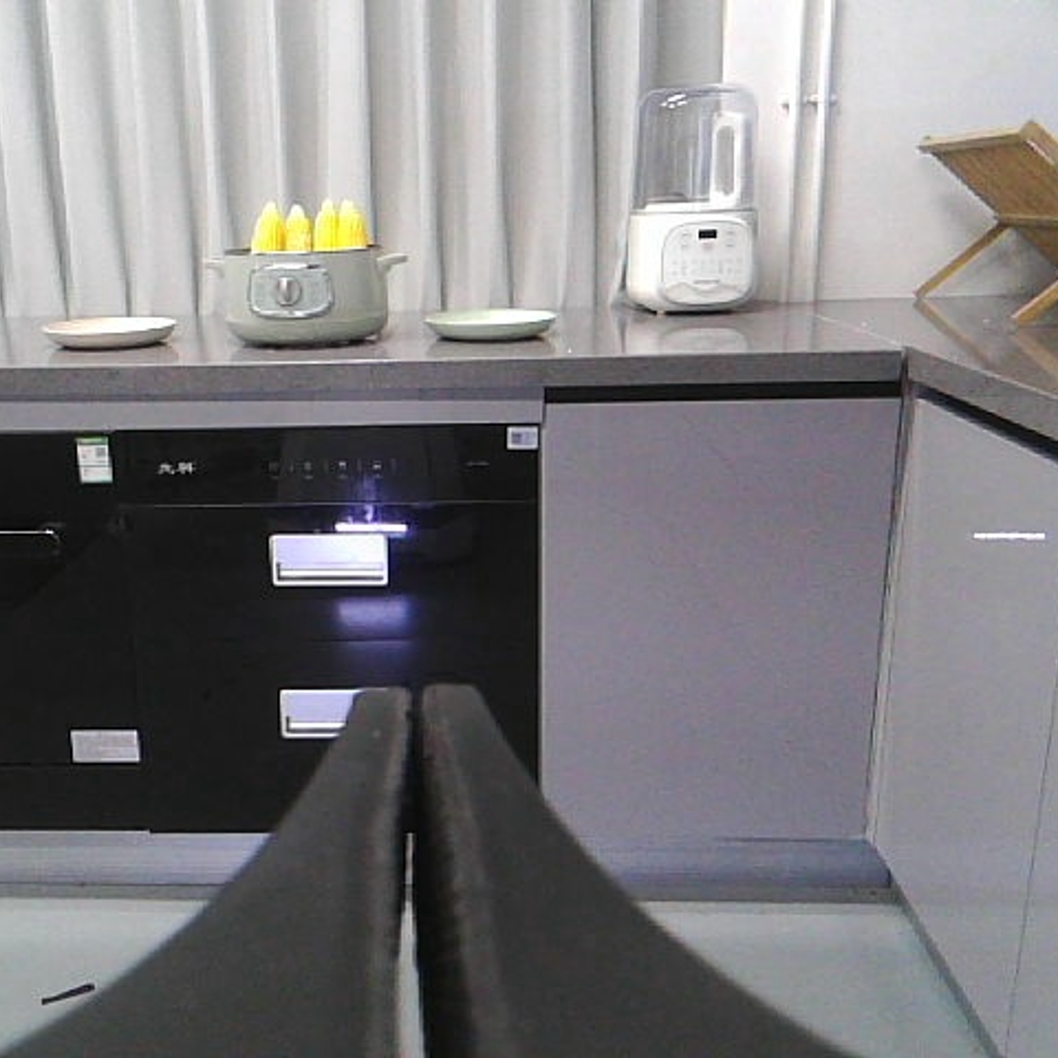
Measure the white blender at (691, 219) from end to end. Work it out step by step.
True span ≈ 35.5 cm
Edge pixels: (691, 89), (691, 309)
Span in the image = 309 - 89 = 220 px
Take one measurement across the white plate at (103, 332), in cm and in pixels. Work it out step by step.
True span ≈ 18.2 cm
Edge pixels: (45, 332), (170, 332)
Span in the image = 170 - 45 = 125 px
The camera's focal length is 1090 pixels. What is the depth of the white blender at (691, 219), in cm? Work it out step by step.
Distance from the camera = focal length * true span / span in the image = 1090 * 35.5 / 220 = 175.9 cm
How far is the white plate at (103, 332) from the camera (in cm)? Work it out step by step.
Distance from the camera = focal length * true span / span in the image = 1090 * 18.2 / 125 = 158.7 cm
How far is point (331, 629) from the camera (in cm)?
154.9
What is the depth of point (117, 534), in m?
1.524
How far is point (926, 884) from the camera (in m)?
1.391
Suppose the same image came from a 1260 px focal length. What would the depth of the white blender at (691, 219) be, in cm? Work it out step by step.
Distance from the camera = focal length * true span / span in the image = 1260 * 35.5 / 220 = 203.3 cm
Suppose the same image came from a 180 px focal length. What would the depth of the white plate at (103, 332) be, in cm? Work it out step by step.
Distance from the camera = focal length * true span / span in the image = 180 * 18.2 / 125 = 26.2 cm
